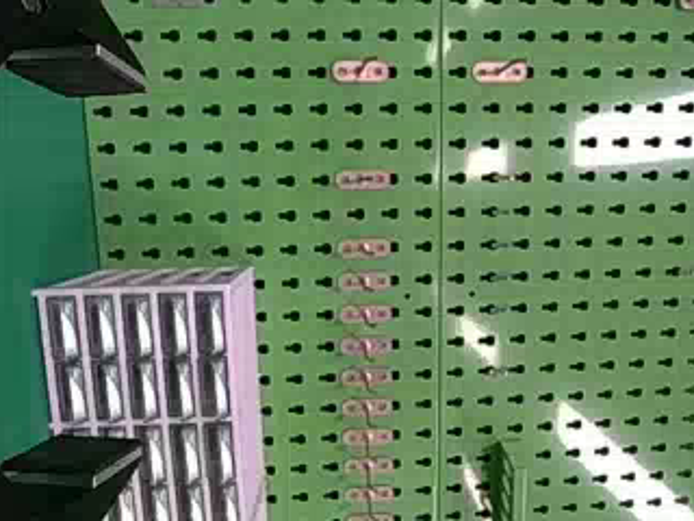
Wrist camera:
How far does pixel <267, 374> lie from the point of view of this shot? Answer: 718 mm
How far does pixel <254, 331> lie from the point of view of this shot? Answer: 686 mm
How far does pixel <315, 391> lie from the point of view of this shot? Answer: 723 mm
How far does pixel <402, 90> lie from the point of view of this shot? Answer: 663 mm
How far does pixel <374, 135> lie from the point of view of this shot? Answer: 671 mm
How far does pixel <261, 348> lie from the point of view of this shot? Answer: 723 mm
